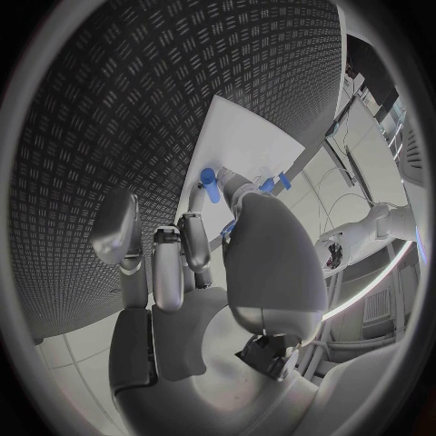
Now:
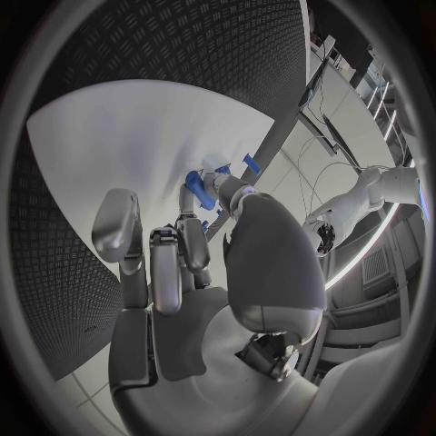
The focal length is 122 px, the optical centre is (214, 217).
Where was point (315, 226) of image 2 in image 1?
[327, 244]
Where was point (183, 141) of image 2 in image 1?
[258, 155]
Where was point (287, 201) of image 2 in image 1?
[302, 222]
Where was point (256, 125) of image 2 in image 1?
[292, 151]
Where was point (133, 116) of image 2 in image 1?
[249, 134]
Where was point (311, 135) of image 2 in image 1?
[333, 165]
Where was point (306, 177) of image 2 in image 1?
[323, 203]
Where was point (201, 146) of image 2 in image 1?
[262, 160]
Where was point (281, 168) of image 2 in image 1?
[300, 189]
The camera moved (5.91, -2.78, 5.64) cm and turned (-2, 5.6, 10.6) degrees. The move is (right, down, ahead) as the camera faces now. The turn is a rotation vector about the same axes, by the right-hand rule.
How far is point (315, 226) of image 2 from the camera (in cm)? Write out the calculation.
Match in image 1: (327, 244)
Lens distortion: too large to triangulate
Depth by eye ≈ 26.1 cm
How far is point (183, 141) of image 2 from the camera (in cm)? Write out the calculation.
Match in image 1: (258, 155)
Lens distortion: too large to triangulate
Depth by eye ≈ 10.0 cm
